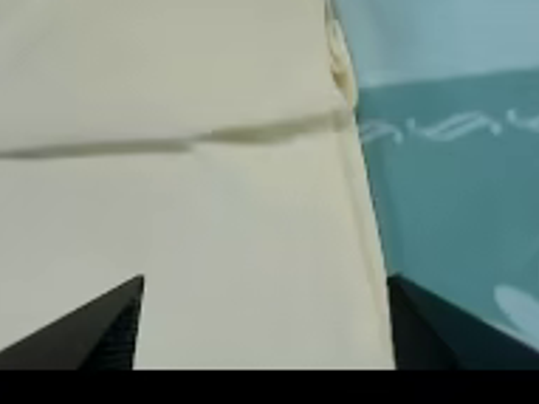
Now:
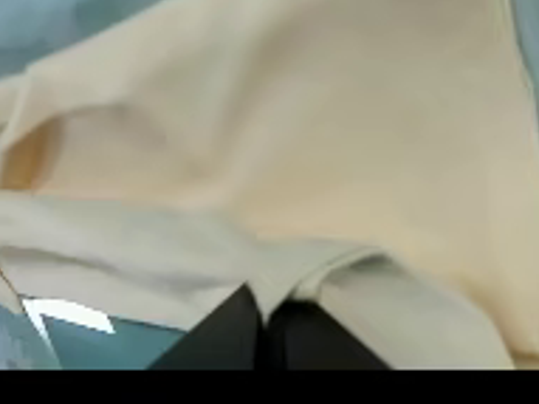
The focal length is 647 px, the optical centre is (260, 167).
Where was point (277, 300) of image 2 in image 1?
moved
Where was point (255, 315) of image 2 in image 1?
on the gripper
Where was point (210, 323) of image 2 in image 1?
on the gripper
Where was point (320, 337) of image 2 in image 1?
on the gripper
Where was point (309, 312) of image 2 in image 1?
on the gripper
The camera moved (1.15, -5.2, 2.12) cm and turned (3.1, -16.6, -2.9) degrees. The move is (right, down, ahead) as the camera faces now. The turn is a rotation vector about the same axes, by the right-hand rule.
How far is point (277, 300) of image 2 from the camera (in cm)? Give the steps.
Match in image 1: it moved, so can't triangulate
Depth ≈ 17.5 cm
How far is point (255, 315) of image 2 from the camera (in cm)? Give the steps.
Match in image 1: it moves with the camera, so can't triangulate
Depth ≈ 16.5 cm
